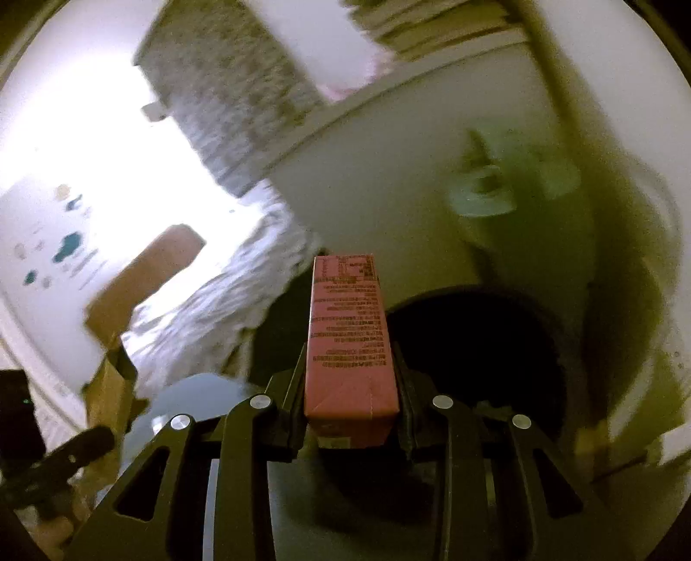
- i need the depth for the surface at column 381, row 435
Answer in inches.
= 3.4
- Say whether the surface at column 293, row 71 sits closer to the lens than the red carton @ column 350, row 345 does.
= no
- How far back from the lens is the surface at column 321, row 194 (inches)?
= 18.9
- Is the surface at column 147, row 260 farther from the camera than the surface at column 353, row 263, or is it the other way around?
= surface at column 147, row 260
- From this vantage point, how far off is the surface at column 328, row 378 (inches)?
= 3.3
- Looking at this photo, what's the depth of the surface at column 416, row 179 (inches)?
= 16.3
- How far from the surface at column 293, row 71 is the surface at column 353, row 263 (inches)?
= 69.2
